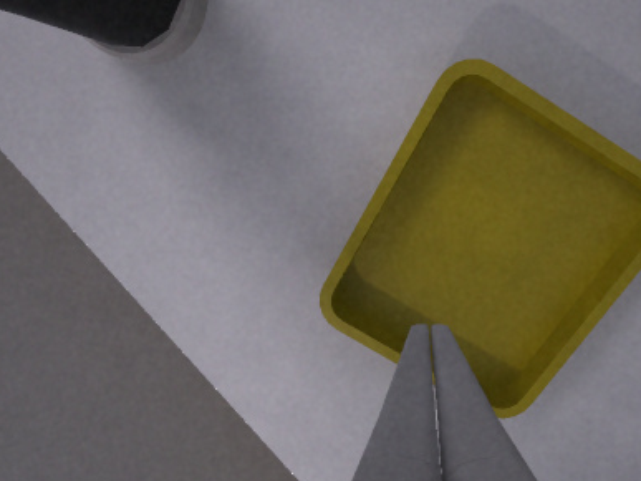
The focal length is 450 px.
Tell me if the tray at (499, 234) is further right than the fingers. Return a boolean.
True
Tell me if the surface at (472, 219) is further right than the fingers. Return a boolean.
True
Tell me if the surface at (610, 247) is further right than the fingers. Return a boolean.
True
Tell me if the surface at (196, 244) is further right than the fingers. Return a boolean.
False
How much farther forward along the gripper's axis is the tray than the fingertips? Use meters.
0.177 m
